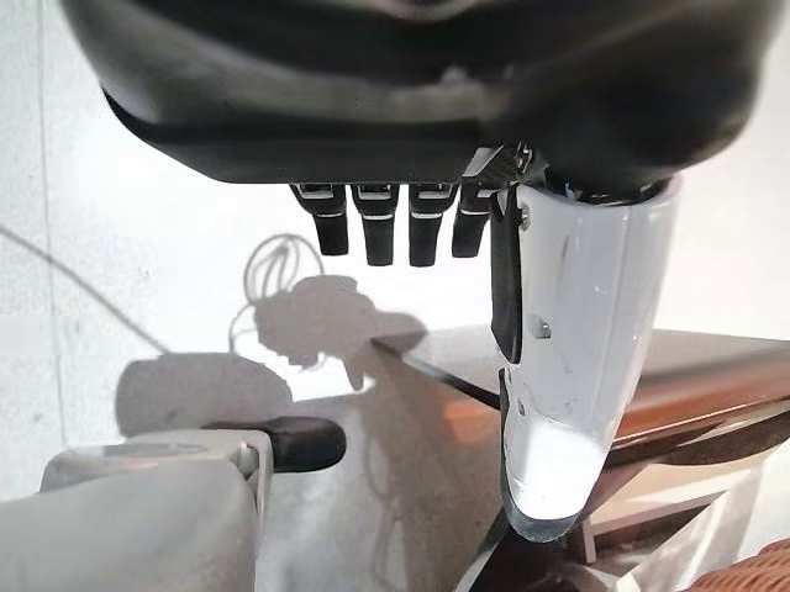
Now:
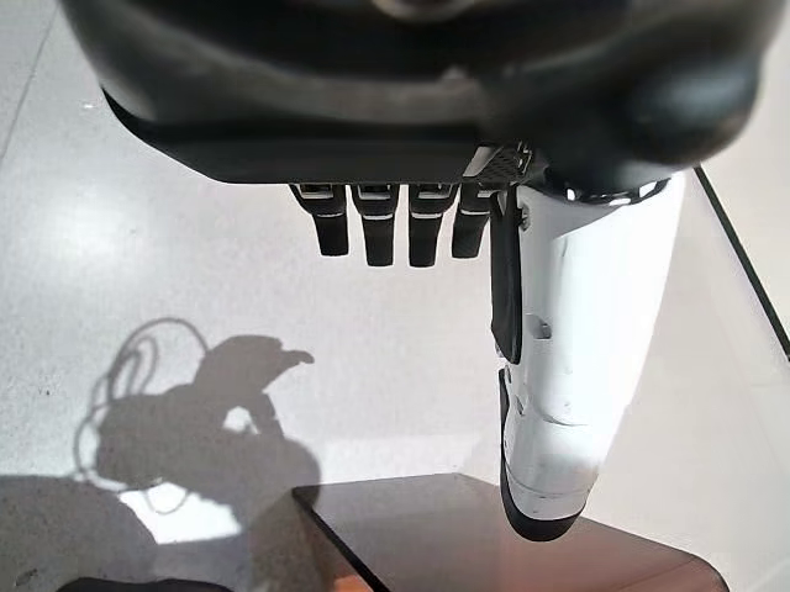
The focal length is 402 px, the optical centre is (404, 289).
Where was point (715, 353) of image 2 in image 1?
out of view
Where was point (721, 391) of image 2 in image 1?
out of view
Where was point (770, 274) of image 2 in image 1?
out of view
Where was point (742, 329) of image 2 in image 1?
out of view
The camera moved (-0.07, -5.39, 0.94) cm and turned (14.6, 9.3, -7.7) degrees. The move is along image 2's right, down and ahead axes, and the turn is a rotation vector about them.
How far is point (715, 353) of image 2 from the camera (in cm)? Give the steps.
Same point in image 1: out of view, so can't triangulate
Depth by eye ~ 92.2 cm
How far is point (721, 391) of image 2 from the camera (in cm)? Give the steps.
Same point in image 1: out of view, so can't triangulate
Depth by eye ~ 89.4 cm
